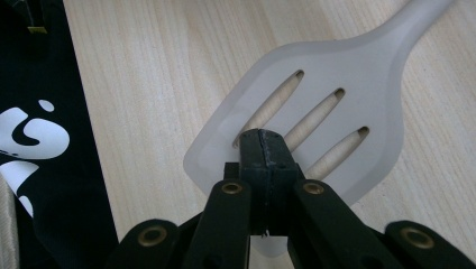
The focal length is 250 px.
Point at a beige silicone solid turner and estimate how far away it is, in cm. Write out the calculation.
Position in the image: (349, 70)
Endpoints: (274, 50), (397, 154)
Size in the image = √((397 - 274)² + (154 - 50)²) = 161 px
True size ≈ 7.4 cm
Distance = focal length × true size / size in the image = 250 × 7.4 / 161 = 11.5 cm
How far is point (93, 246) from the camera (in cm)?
11.9
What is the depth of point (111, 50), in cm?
13.3
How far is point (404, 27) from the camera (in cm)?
11.5
